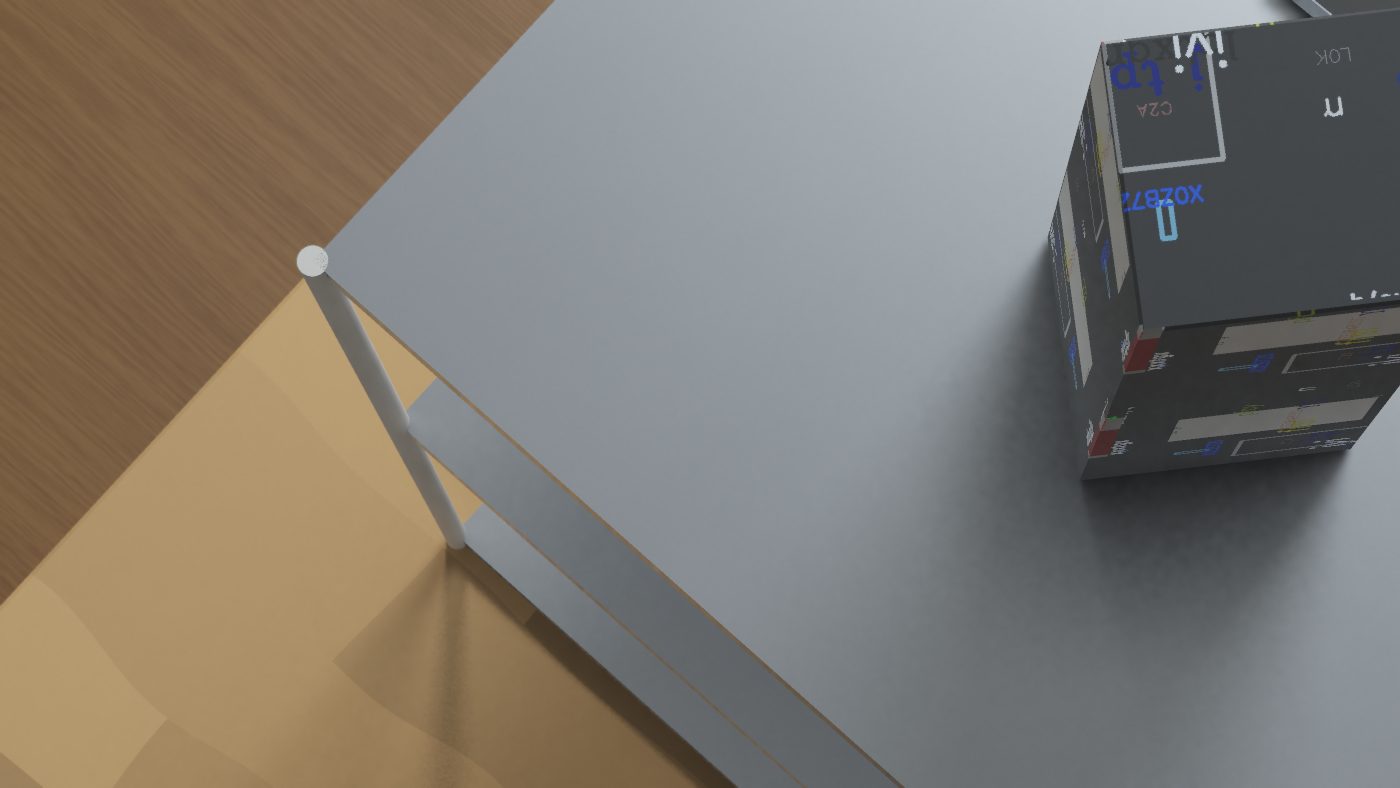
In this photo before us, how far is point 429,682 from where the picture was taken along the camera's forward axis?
159.5 centimetres

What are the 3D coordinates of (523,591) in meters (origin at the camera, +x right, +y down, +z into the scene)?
(-0.066, 0.074, 1.588)

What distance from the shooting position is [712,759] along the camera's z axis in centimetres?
157.5

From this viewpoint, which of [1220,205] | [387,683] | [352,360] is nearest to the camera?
[1220,205]

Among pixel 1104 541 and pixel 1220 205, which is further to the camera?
pixel 1104 541

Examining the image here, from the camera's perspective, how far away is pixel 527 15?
2495mm

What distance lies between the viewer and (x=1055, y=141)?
1.119 m

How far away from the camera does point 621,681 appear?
62.26 inches

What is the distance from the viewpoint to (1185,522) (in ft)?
3.609

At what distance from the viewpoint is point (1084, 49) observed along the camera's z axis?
3.687 ft

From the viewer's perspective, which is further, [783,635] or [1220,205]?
[783,635]

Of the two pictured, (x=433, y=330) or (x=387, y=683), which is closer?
(x=433, y=330)

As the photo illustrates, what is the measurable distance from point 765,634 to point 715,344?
0.255 ft

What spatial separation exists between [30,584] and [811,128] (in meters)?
0.579

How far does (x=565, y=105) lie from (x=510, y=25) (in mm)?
1380

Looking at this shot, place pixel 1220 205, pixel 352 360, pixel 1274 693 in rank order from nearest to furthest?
pixel 1220 205, pixel 1274 693, pixel 352 360

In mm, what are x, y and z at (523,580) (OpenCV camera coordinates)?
(-66, 70, 1589)

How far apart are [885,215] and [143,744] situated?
0.571m

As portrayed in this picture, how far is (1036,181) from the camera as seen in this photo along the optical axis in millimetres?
1117

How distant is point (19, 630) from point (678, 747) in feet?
0.833

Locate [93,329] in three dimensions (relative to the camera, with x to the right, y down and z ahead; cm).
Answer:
(-35.4, -3.8, 246.7)

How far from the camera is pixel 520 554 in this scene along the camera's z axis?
62.63 inches

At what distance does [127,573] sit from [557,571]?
0.165m
